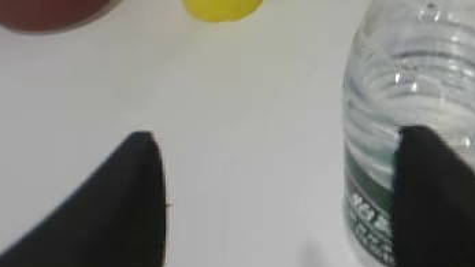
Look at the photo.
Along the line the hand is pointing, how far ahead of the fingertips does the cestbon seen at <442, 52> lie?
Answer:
About 6.9 centimetres.
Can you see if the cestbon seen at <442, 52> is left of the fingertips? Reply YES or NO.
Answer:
NO
